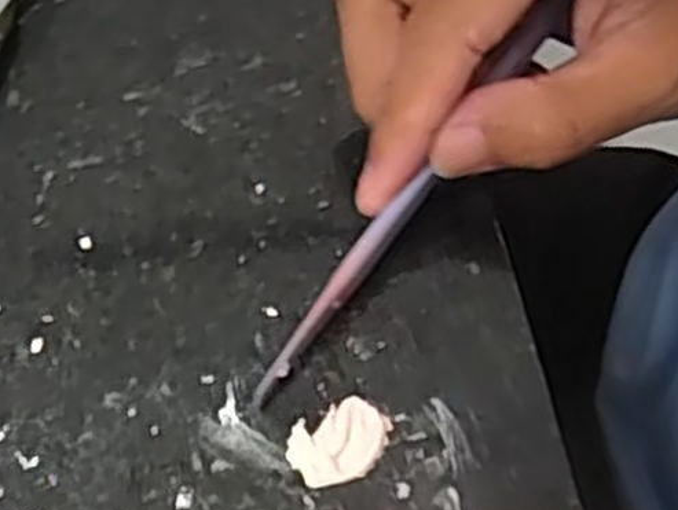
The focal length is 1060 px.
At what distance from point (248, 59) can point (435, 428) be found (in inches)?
4.67

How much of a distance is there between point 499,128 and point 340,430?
0.08m

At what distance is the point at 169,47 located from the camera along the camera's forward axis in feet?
0.97

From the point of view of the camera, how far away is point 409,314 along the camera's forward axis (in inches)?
9.77

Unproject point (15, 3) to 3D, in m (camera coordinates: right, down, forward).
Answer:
(-0.096, -0.074, 0.303)

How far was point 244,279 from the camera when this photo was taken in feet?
0.83

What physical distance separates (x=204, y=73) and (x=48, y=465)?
11.7cm

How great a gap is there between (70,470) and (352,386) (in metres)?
0.06

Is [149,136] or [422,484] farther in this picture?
[149,136]

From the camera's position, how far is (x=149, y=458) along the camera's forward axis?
0.747 feet

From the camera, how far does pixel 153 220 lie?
0.26 metres

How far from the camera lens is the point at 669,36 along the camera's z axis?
24.7cm

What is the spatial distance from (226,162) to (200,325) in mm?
48

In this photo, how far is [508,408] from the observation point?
0.24m

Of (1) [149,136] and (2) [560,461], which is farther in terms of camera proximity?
(1) [149,136]

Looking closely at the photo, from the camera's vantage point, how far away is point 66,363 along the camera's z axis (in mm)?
240

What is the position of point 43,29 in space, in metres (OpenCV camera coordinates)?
(-0.086, -0.066, 0.300)

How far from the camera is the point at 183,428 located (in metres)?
0.23

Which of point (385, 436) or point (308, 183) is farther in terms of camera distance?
point (308, 183)

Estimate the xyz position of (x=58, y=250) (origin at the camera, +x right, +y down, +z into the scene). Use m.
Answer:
(-0.069, -0.001, 0.257)

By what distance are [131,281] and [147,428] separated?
0.04 m
